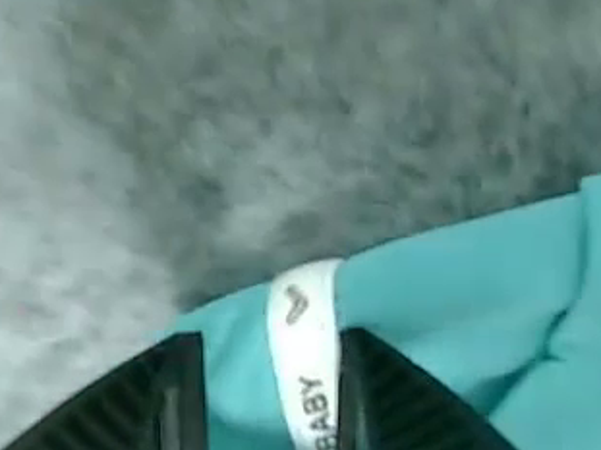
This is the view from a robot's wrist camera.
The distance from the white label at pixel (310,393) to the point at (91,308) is 3.9 centimetres.
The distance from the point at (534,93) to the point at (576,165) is 1.3 centimetres.
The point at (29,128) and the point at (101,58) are 1.5 centimetres apart.
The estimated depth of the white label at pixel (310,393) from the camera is 12.5 centimetres.
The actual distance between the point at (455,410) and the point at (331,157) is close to 4.1 centimetres.
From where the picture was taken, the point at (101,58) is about 12.4 centimetres away.
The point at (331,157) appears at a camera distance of 13.0 centimetres.
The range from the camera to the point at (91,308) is 13.8 centimetres.
